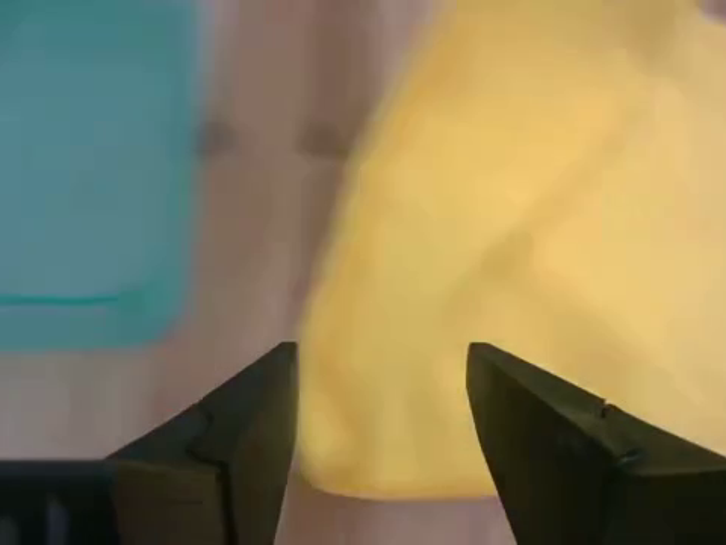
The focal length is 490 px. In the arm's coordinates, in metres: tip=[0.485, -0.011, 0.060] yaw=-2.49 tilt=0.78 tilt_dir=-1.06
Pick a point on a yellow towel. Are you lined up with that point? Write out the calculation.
Yellow towel: pixel (580, 218)
Where the gripper would land, going straight down: (336, 407)
Error right in the image ≈ 0.110 m
Error up in the image ≈ 0.085 m
Image right, in the arm's axes = (cos(yaw), sin(yaw)) = (cos(-2.49), sin(-2.49)) = (-0.795, -0.606)
Image up, in the arm's axes = (-sin(yaw), cos(yaw)) = (0.606, -0.795)
Move = error right × image right + error up × image up = 0.110 × (-0.795, -0.606) + 0.085 × (0.606, -0.795) = (-0.036, -0.134) m
Goal = tip + move = (0.485, -0.011) + (-0.036, -0.134) = (0.449, -0.145) m
Length of the move = √((-0.036)² + (-0.134)²) = 0.139 m
Lined up (within 0.02 m)? 0.139 ≥ 0.02, so no
